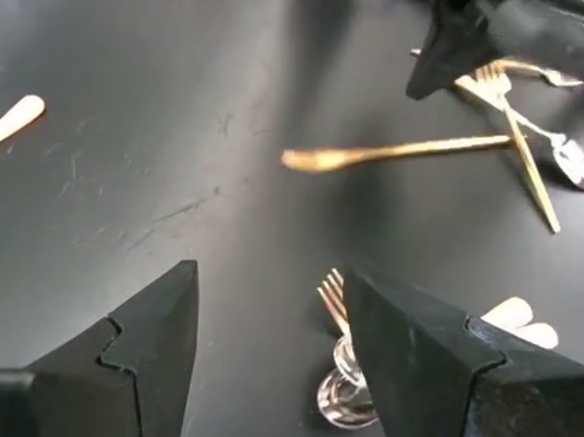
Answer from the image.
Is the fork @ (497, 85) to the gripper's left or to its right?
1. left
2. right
2
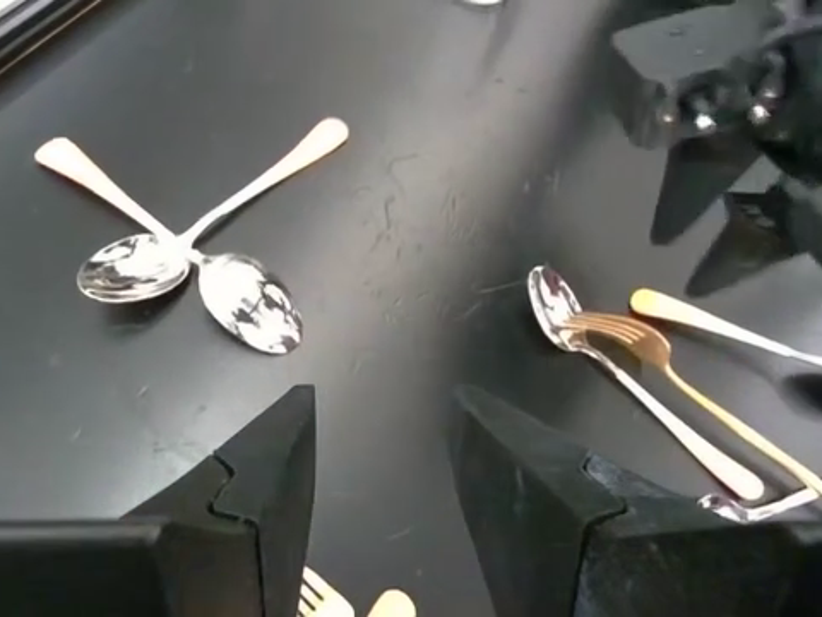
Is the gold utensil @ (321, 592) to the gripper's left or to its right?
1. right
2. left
2
